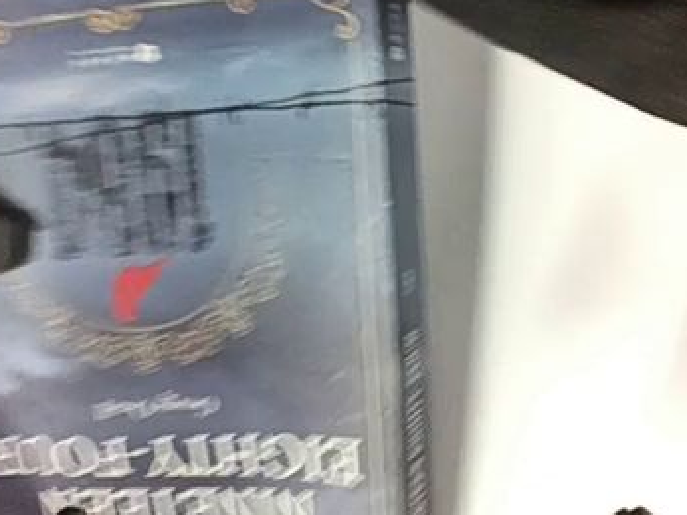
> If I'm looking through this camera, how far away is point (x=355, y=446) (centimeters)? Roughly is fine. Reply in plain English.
The z-distance from the camera to point (x=355, y=446) is 19 centimeters.
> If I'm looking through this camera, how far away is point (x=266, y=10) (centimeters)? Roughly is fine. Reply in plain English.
The z-distance from the camera to point (x=266, y=10) is 17 centimeters.
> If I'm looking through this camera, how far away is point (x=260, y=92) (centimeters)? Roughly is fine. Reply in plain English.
The z-distance from the camera to point (x=260, y=92) is 17 centimeters.
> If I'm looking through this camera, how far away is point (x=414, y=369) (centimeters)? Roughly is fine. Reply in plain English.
The z-distance from the camera to point (x=414, y=369) is 19 centimeters.
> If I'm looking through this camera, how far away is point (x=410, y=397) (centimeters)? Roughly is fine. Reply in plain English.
The z-distance from the camera to point (x=410, y=397) is 19 centimeters.
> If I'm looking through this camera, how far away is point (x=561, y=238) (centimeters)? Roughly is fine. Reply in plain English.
The z-distance from the camera to point (x=561, y=238) is 19 centimeters.
